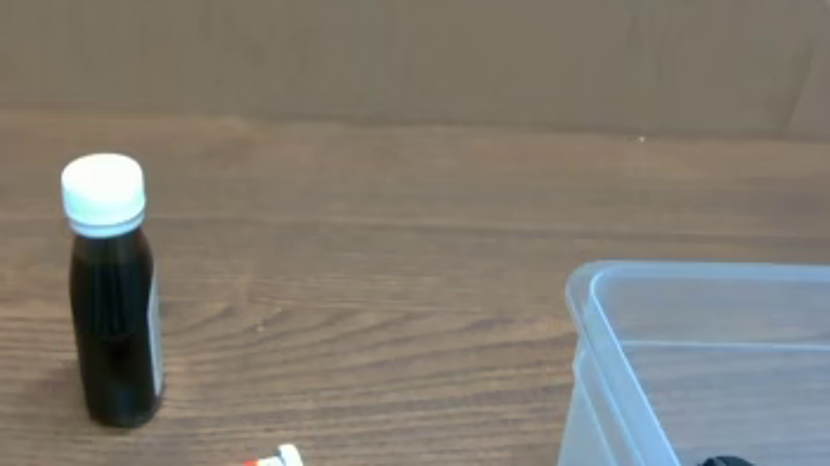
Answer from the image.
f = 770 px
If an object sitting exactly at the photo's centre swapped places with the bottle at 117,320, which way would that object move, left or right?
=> left
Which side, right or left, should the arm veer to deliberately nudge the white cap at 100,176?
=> left
